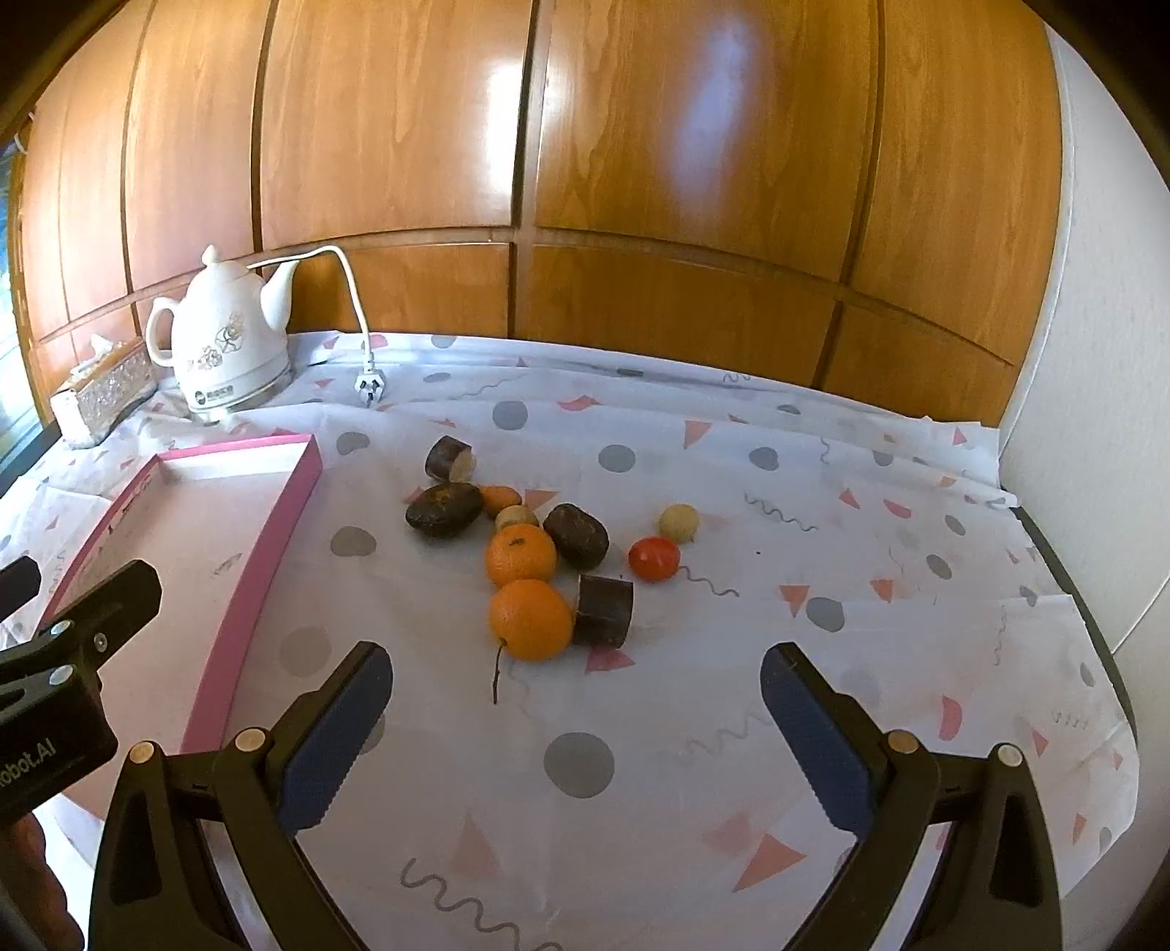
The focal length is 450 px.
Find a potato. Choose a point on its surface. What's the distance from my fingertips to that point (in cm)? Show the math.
Where the fingertips would meet: at (579, 634), depth ≈ 12.9 cm
Potato: at (444, 510), depth ≈ 26.0 cm
Forward = object depth - fingertip depth = 26.0 - 12.9 = 13.1 cm
Right of the fingertips ≈ -7.9 cm
Down from the fingertips ≈ -3.6 cm
Total distance = √(forward² + right² + down²) = √(13.1² + (-7.9)² + (-3.6)²) = 15.7 cm
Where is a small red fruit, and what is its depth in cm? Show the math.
Pixel: (651, 556)
Edge pixels: (628, 559), (679, 559)
Size in pixels = 679 - 628 = 51 px
Actual size ≈ 3.1 cm
Distance from the camera = focal length · actual size / size in pixels = 450 · 3.1 / 51 = 27.4 cm
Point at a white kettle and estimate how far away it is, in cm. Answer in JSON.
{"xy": [229, 341], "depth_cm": 34.7}
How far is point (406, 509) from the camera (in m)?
0.289
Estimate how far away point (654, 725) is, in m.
0.191
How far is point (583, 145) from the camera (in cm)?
35.8
